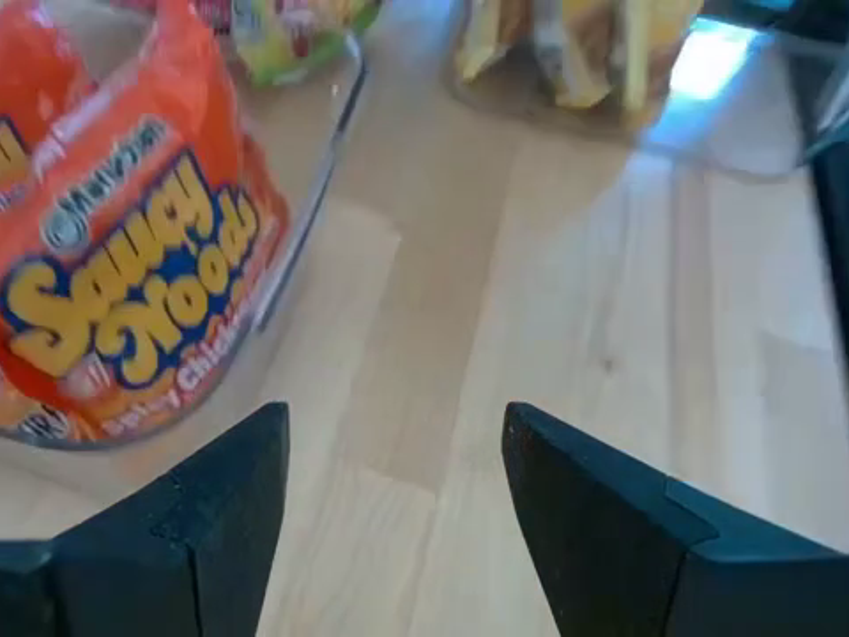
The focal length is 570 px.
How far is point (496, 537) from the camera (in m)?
0.233
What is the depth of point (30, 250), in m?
0.140
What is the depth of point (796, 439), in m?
0.266
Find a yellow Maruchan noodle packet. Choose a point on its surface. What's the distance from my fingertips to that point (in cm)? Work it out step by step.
Where the fingertips would meet: pixel (394, 424), depth ≈ 11.0 cm
Yellow Maruchan noodle packet: pixel (586, 41), depth ≈ 32.4 cm
Ahead = object depth − fingertip depth = 32.4 − 11.0 = 21.4 cm
Right of the fingertips ≈ 13.0 cm
Down from the fingertips ≈ -18.1 cm
Distance = √(ahead² + right² + down²) = √(21.4² + 13.0² + (-18.1)²) = 30.9 cm
